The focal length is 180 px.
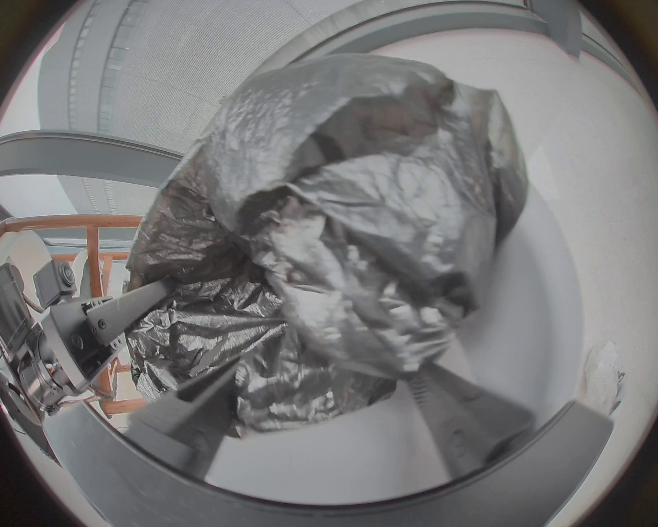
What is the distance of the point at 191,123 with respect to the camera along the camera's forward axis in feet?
1.598
